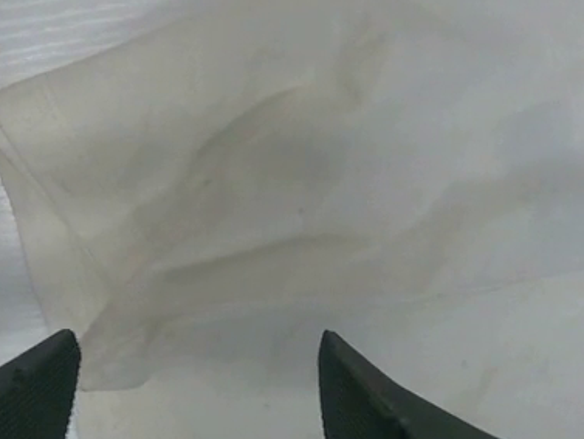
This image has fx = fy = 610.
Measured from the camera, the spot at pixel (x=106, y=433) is 23.6 centimetres away.
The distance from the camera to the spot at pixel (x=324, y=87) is 22.8 centimetres.
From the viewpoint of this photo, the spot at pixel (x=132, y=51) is 21.4 centimetres away.
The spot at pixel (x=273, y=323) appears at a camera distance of 24.0 centimetres.
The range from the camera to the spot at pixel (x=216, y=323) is 23.6 centimetres.
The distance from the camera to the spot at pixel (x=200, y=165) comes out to 22.5 centimetres.
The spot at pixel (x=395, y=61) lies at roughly 23.0 centimetres from the camera.
